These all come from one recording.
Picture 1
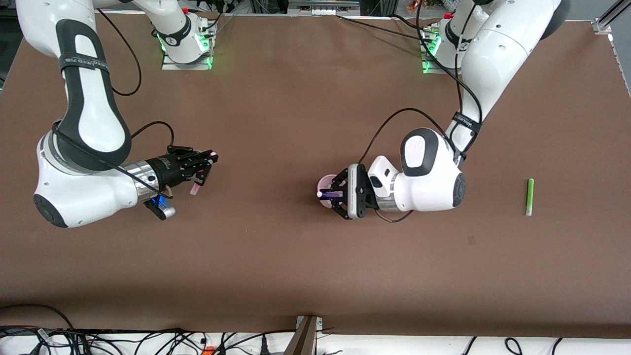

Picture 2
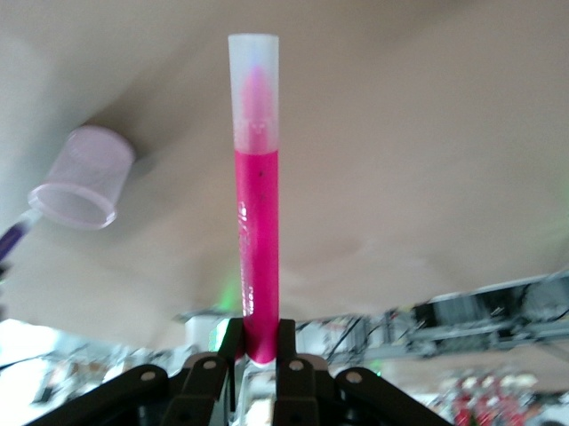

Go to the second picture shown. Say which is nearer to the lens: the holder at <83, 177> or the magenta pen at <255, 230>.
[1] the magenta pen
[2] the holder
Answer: 1
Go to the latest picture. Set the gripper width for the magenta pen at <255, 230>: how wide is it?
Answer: 0.014m
